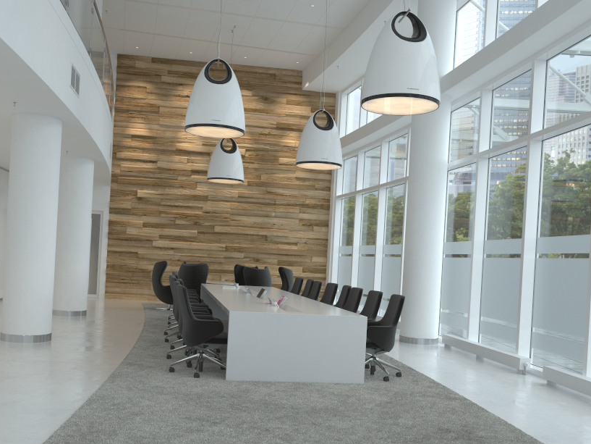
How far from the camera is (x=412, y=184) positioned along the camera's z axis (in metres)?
11.3

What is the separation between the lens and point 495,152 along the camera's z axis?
9995 millimetres

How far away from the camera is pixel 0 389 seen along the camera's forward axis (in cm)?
562

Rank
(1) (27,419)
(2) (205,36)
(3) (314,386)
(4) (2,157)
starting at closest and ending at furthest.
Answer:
(1) (27,419) < (3) (314,386) < (4) (2,157) < (2) (205,36)

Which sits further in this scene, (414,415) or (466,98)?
(466,98)

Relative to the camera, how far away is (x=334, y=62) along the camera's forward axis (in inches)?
624

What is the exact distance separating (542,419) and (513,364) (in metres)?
2.78

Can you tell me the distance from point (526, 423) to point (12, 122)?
739cm

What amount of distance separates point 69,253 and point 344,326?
732 cm

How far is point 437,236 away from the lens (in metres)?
11.1

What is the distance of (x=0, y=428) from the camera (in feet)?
14.4

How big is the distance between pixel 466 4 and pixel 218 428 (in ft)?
31.7

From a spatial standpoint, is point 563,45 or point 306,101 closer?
point 563,45

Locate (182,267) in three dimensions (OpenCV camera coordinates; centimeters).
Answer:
(-242, 98, 1367)

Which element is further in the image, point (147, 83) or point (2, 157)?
point (147, 83)

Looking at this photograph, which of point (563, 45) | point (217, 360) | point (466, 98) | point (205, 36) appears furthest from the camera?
point (205, 36)

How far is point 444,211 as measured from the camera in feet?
36.9

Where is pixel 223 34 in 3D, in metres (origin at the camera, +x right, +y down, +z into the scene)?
(-1.75, -4.53, 15.85)

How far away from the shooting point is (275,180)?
59.8 ft

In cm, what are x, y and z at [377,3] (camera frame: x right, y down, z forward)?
(160, -428, 1303)

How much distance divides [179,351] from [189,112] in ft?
10.9

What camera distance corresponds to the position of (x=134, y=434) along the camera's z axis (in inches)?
173

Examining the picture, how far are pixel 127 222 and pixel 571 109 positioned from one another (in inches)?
486
